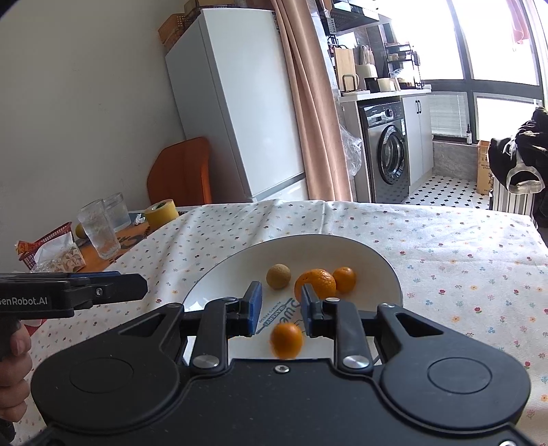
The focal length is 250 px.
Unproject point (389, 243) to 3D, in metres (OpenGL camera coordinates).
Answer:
(0.144, -0.022, -0.317)

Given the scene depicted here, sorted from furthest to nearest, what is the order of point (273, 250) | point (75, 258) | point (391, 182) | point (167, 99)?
1. point (391, 182)
2. point (167, 99)
3. point (75, 258)
4. point (273, 250)

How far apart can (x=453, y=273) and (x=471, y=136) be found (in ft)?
8.232

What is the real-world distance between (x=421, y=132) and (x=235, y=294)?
238.0 centimetres

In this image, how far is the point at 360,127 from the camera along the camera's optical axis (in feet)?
4.676

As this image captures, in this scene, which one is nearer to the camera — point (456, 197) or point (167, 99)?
point (167, 99)

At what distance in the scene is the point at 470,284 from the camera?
0.210 metres

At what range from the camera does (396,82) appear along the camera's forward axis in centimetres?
161.3

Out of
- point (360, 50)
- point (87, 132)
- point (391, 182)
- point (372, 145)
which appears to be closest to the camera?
point (87, 132)

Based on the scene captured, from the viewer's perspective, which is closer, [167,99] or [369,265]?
[369,265]

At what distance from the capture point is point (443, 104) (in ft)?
6.596

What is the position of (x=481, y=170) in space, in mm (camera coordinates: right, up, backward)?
(1724, 483, -1672)

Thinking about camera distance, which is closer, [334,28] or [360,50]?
[334,28]

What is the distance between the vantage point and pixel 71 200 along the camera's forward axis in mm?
987

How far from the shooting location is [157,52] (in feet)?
3.562

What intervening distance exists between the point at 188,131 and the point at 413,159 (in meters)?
1.788

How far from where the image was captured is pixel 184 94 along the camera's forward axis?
44.42 inches

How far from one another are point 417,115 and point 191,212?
2165 mm

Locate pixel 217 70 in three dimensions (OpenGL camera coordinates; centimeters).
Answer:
(-25.1, 61.0, -84.7)

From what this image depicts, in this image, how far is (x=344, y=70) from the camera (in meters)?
1.402

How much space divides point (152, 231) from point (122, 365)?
1.922 ft

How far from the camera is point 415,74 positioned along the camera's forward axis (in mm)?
1986

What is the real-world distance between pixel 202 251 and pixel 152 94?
1.222 m
